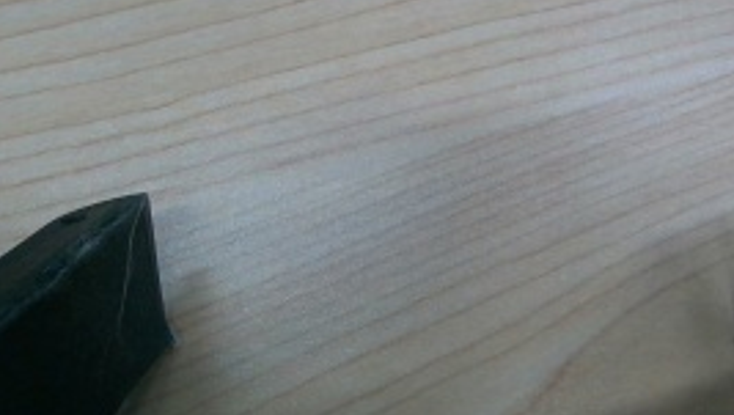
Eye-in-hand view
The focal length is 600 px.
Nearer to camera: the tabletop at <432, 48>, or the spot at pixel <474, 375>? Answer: spot at pixel <474, 375>
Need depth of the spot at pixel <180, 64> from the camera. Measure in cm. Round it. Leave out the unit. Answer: 12
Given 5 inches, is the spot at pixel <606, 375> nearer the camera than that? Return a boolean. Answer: True
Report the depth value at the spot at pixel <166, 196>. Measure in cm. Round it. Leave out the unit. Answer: 11
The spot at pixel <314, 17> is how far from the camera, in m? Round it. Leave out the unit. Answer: 0.12
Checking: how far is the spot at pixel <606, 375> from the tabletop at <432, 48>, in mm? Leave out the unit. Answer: 68
